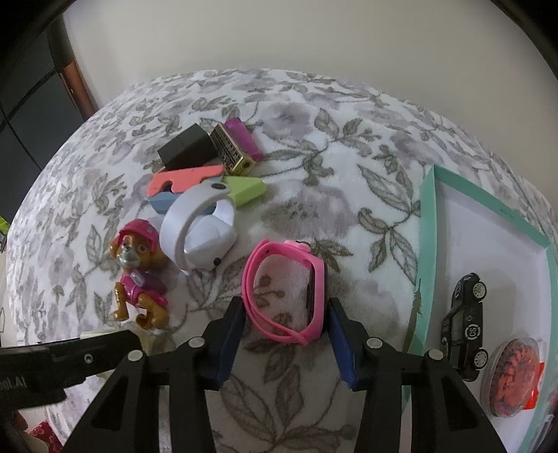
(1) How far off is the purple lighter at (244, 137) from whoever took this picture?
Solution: Roughly 0.196 m from the viewpoint.
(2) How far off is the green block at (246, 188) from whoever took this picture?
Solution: Roughly 0.159 m from the viewpoint.
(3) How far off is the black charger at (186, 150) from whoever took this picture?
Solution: Roughly 0.170 m from the viewpoint.
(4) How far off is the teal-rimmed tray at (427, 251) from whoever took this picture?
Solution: Roughly 0.122 m from the viewpoint.
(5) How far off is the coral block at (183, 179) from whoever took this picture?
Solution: Roughly 0.160 m from the viewpoint.
